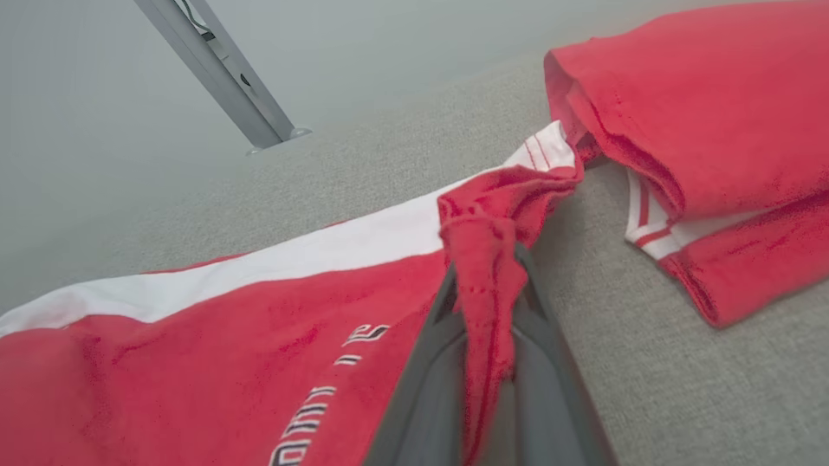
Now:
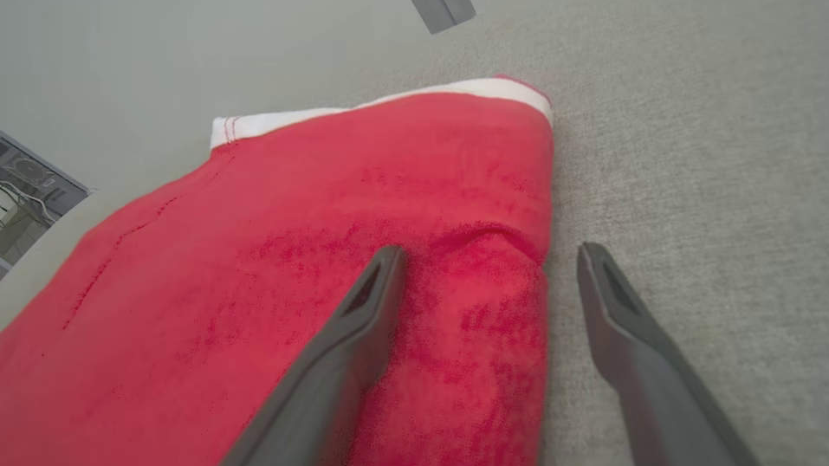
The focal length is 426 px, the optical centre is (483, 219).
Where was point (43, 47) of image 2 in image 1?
out of view
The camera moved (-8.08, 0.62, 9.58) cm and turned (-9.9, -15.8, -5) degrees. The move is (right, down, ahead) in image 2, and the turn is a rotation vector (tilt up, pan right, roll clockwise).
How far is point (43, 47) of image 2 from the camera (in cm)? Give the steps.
In image 1: out of view, so can't triangulate
Depth by eye ~ 70.1 cm
